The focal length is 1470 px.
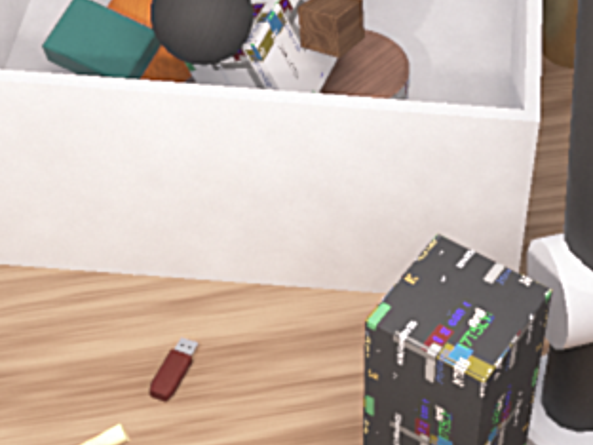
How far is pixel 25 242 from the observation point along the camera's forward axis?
996mm

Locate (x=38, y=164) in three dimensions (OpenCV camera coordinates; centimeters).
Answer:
(-15.9, -3.6, 93.8)

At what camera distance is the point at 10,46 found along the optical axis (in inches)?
45.42

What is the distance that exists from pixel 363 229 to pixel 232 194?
0.09m

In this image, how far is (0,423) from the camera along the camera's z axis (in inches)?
36.62

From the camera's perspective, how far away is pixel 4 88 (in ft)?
2.93

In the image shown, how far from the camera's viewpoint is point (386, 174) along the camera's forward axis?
2.970ft

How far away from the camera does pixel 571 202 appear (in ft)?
2.49

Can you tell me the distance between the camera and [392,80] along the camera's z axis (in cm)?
107.6

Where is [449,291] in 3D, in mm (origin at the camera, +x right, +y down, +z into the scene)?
(78, 35, 743)

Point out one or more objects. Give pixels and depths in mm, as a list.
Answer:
- block (331,23): 1003 mm
- USB stick (173,369): 941 mm

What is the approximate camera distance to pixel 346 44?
1019mm
